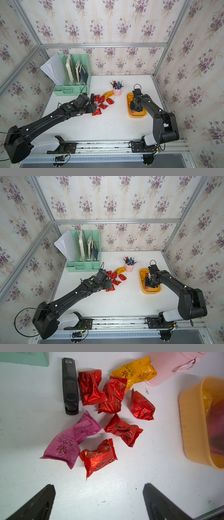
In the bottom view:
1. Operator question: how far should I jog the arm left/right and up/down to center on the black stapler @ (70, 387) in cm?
Left by 5.7 centimeters and up by 8.3 centimeters.
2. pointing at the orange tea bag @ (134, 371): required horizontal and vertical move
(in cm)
Right by 8.0 centimeters and up by 11.3 centimeters.
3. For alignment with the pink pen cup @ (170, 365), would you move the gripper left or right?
Right.
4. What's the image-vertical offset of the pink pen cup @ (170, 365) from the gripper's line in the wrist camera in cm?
Up by 12.5 centimeters.
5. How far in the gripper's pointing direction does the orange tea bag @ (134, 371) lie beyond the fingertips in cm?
19.7 centimeters.
